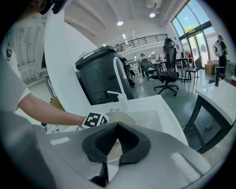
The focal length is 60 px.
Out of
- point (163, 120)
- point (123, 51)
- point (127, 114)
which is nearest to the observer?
point (163, 120)

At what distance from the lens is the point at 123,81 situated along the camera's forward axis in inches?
23.29

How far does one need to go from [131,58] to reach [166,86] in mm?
4914

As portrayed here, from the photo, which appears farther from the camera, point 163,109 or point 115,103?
point 115,103

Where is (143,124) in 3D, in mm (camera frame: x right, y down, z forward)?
(145, 169, 275)

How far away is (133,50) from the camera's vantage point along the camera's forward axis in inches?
164.04

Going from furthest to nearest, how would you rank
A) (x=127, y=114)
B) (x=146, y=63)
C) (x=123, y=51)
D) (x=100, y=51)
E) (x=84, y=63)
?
(x=123, y=51), (x=146, y=63), (x=84, y=63), (x=100, y=51), (x=127, y=114)

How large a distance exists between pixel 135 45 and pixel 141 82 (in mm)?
4174

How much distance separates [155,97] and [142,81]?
101.90 inches

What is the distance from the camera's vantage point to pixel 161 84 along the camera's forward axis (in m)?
1.601

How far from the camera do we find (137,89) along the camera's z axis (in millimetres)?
1994

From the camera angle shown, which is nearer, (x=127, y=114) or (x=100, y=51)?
(x=127, y=114)

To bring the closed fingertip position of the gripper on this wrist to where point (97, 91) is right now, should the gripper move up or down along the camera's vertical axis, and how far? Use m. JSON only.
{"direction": "up", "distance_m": 0.088}

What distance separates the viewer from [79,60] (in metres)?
0.440

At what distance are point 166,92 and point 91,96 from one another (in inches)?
63.42

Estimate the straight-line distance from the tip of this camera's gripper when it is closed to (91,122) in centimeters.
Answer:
10.5

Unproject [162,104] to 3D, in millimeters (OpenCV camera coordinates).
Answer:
(262, 59, 277)

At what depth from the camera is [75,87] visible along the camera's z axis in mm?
496

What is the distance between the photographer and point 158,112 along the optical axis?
25.4 centimetres

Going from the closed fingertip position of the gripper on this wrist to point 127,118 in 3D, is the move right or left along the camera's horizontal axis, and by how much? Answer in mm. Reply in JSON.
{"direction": "right", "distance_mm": 66}

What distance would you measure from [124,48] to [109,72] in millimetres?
5745

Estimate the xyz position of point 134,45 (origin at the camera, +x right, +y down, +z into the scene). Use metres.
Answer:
(1.554, -4.556, 4.034)

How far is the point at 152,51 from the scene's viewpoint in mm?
3923

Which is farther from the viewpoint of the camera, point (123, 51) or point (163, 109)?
point (123, 51)

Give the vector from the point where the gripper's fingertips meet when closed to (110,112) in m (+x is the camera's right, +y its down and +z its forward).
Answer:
(-0.049, 0.081, 0.292)

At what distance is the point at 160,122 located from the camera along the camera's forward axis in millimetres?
205

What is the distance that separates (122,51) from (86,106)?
5.720 m
